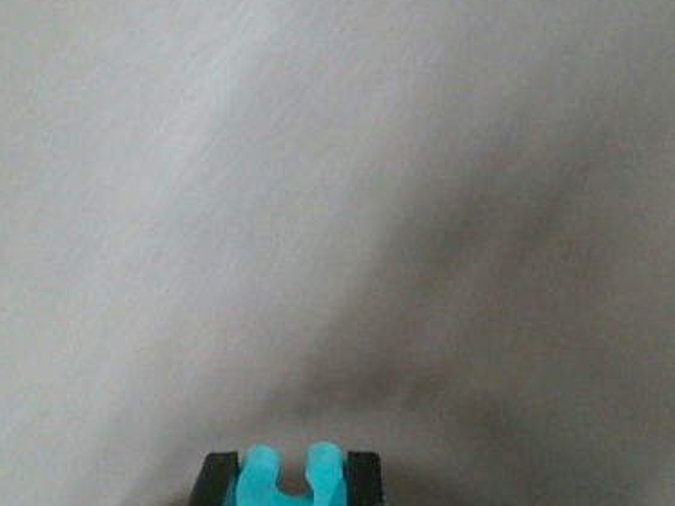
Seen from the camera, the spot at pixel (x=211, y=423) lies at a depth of 21 cm.
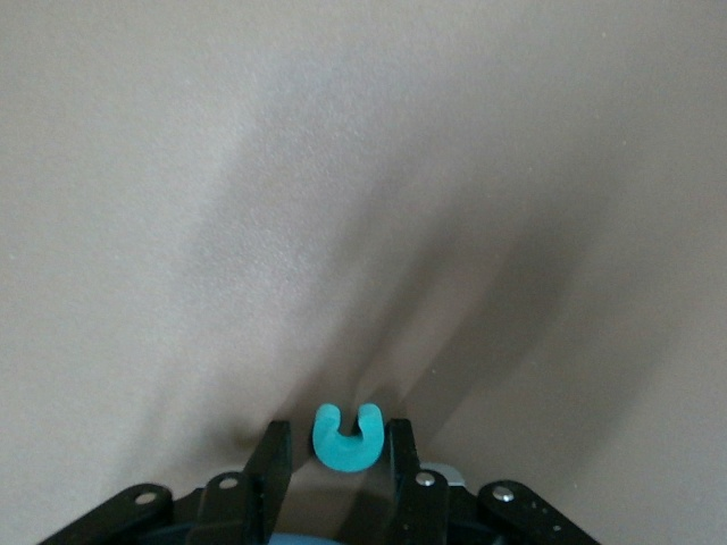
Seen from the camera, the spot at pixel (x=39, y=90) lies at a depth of 14 cm.
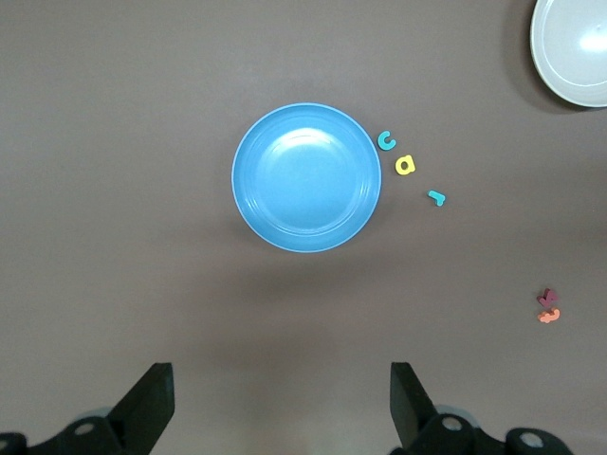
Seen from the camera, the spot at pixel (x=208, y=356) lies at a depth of 57 cm.
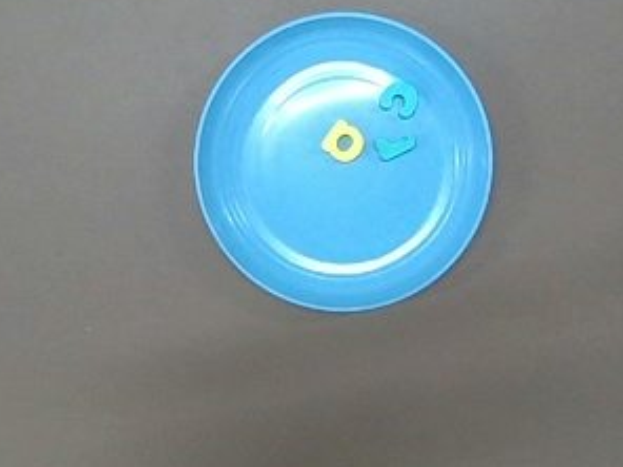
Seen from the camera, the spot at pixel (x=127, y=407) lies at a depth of 59 cm.
